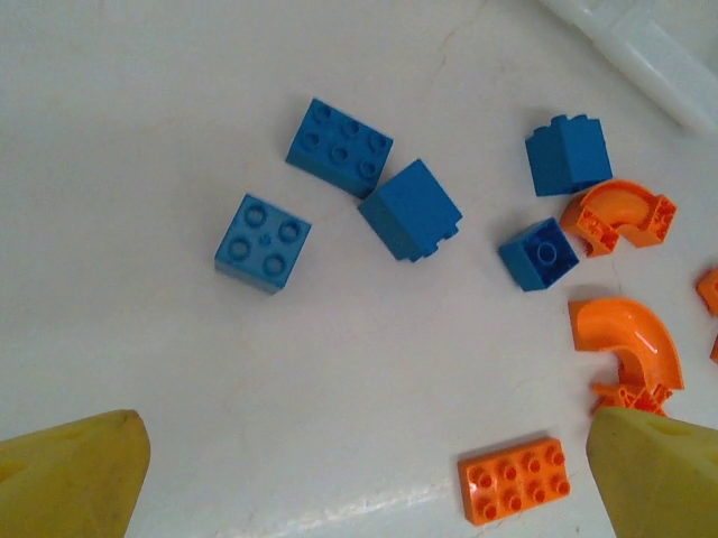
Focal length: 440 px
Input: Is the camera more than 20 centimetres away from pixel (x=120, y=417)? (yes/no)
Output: No
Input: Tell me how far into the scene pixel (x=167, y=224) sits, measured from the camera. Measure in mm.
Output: 213 millimetres
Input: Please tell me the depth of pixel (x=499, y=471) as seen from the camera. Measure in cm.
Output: 23.8 centimetres
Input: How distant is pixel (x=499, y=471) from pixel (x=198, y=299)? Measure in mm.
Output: 183 millimetres
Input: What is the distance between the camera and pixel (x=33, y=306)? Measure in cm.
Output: 19.1 centimetres
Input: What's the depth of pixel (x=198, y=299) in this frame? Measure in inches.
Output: 8.4 inches
